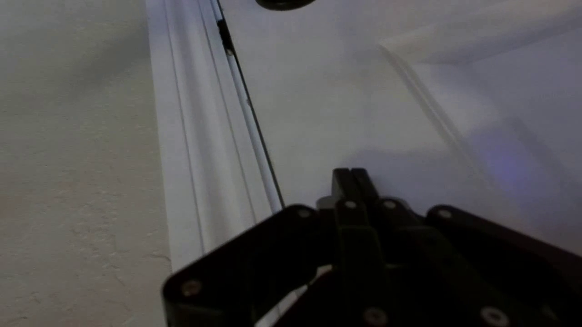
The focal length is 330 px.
- Which has more distance from the camera: the door at (x=309, y=100) or the surface at (x=549, y=233)? Answer missing if you can't see it.
= door at (x=309, y=100)
- Estimate the camera's range to the surface at (x=244, y=229). Answer in centimeters. No need to be exact. Number only.
= 20
